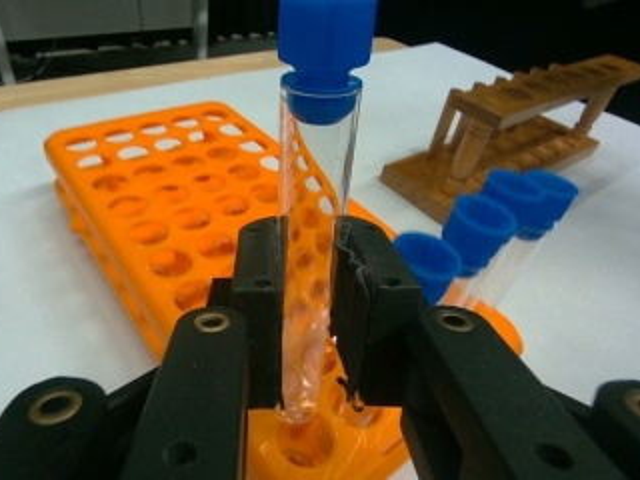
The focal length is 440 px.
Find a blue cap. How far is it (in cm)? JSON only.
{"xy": [479, 229], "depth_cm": 10.8}
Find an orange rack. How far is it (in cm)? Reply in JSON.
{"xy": [167, 173], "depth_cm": 24.0}
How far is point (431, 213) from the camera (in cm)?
31.4
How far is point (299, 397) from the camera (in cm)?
10.2
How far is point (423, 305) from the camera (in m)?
0.076
